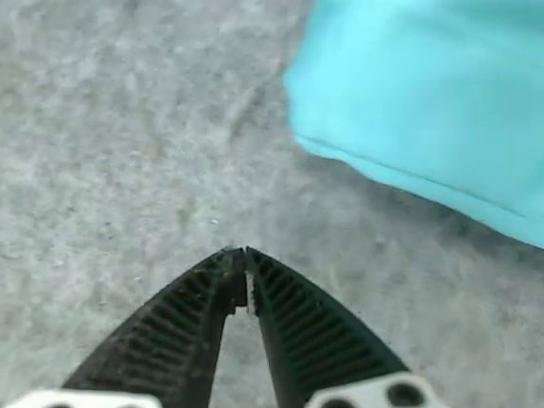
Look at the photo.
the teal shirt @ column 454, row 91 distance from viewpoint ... 4.9 in
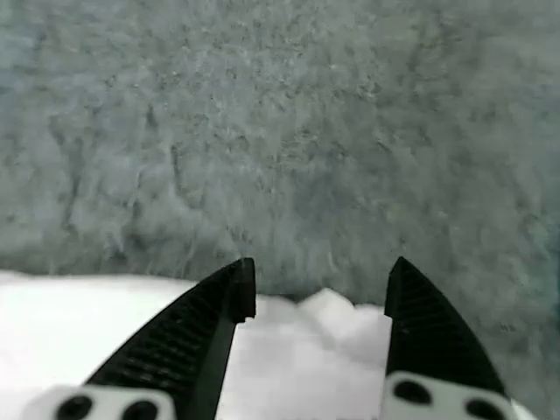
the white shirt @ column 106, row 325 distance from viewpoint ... 6.8 in
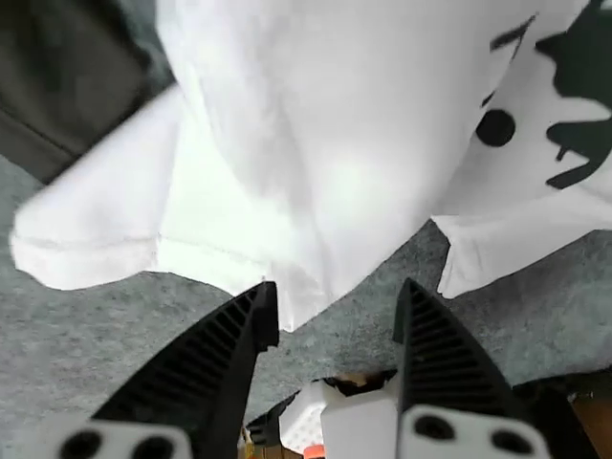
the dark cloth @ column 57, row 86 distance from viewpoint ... 5.1 in
